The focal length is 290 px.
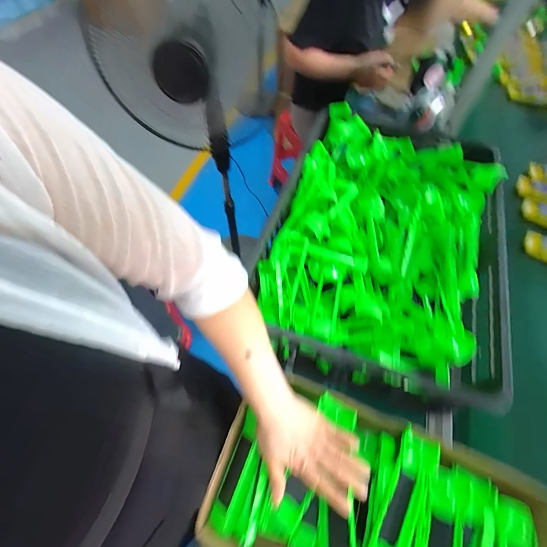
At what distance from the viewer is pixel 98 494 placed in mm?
233

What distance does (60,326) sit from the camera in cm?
15.8

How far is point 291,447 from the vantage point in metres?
0.372

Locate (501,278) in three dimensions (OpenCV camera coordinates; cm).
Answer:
(37.1, 0.9, 47.7)

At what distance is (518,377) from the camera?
0.574 metres

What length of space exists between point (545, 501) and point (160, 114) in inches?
40.30

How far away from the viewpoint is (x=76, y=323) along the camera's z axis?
0.166 meters

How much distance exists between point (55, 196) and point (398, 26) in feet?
4.072

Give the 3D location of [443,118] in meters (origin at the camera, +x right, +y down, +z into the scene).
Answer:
(0.539, -0.489, 0.925)

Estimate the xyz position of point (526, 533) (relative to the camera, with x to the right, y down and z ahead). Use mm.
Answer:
(315, 323, 364)

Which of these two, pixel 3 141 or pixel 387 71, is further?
pixel 387 71

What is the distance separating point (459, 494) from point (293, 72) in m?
1.238

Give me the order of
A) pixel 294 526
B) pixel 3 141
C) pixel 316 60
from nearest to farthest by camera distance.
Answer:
1. pixel 3 141
2. pixel 294 526
3. pixel 316 60

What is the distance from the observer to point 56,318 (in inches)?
6.17

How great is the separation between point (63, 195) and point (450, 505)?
0.544m

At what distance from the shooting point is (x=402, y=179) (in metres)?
0.721

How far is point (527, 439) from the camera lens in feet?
1.695

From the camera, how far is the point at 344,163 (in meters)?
0.701

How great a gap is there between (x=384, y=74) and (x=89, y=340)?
3.521 ft

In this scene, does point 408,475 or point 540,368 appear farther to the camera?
point 540,368

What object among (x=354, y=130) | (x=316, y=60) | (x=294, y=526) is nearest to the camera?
(x=294, y=526)

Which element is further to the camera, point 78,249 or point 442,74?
point 442,74

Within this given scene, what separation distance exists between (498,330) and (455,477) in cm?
21.6
